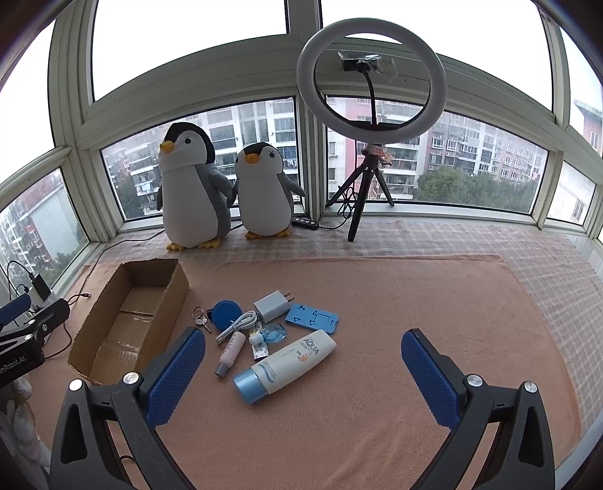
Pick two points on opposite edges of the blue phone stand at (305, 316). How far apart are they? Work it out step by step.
Actual size ≈ 7.8 cm
Endpoints: (288, 311), (336, 325)
Size in the image = √((336 − 288)² + (325 − 311)²) = 50 px
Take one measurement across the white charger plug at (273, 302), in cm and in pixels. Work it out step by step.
Actual size ≈ 3.9 cm
Endpoints: (269, 294), (280, 315)
Size in the image = √((280 − 269)² + (315 − 294)²) = 24 px
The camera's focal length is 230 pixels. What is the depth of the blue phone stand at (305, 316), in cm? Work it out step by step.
Depth = focal length × actual size / size in the image = 230 × 7.8 / 50 = 35.9 cm
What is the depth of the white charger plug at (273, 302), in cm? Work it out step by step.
Depth = focal length × actual size / size in the image = 230 × 3.9 / 24 = 37.4 cm
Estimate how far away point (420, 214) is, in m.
0.585
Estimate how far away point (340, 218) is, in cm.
59.1
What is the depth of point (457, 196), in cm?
58.9
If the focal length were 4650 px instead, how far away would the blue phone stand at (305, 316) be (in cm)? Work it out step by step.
Depth = focal length × actual size / size in the image = 4650 × 7.8 / 50 = 725.4 cm
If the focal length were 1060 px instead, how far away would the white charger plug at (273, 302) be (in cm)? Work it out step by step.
Depth = focal length × actual size / size in the image = 1060 × 3.9 / 24 = 172.2 cm
